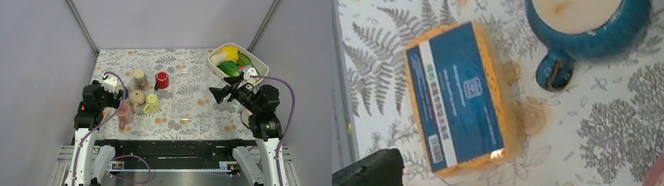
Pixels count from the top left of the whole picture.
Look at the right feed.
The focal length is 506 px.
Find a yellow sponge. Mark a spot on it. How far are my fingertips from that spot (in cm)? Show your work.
Where the fingertips would meet: at (546, 160), depth ~ 14.9 cm
Yellow sponge: at (453, 91), depth ~ 37.3 cm
Forward = object depth - fingertip depth = 37.3 - 14.9 = 22.4 cm
Right of the fingertips ~ -7.2 cm
Down from the fingertips ~ -2.2 cm
Distance = sqrt(forward**2 + right**2 + down**2) = sqrt(22.4**2 + (-7.2)**2 + (-2.2)**2) = 23.6 cm
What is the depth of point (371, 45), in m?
0.446
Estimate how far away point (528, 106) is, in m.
0.388
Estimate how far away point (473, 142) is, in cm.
36.2
